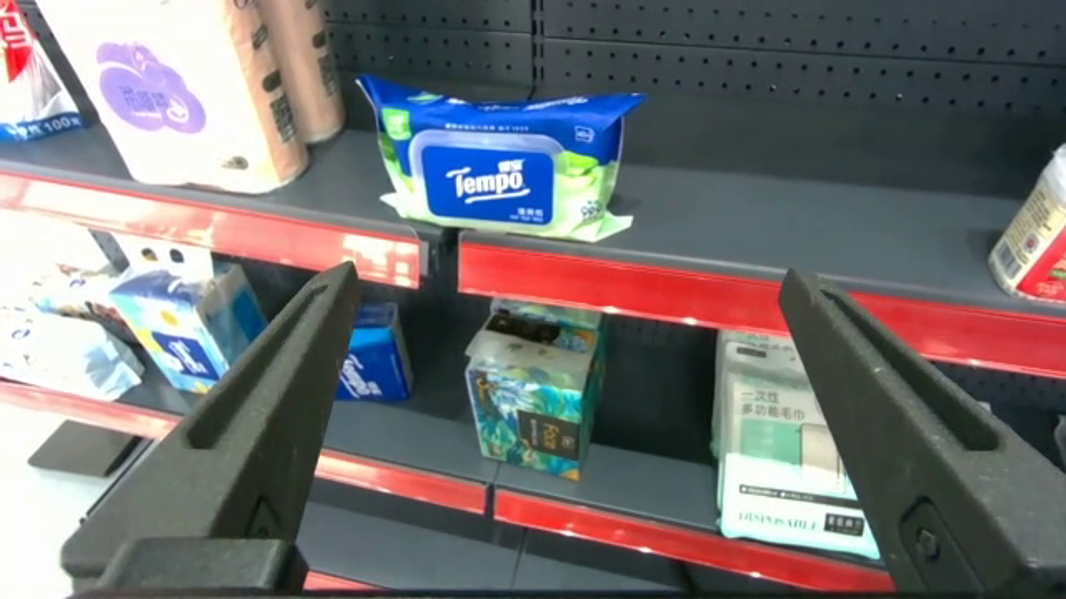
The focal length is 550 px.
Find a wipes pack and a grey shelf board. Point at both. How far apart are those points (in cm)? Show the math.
Wipes pack: pixel (502, 167), depth ≈ 38.2 cm
Grey shelf board: pixel (868, 197), depth ≈ 45.7 cm
Gap in the image plane ≈ 30.4 cm
Depth gap = 45.7 − 38.2 = 7.5 cm
Straight-line distance = √(gap in the image plane² + depth gap²) = √(30.4² + 7.5²) = 31.3 cm
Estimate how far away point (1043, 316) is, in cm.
34.8
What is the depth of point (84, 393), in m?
0.952
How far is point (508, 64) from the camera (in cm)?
63.1
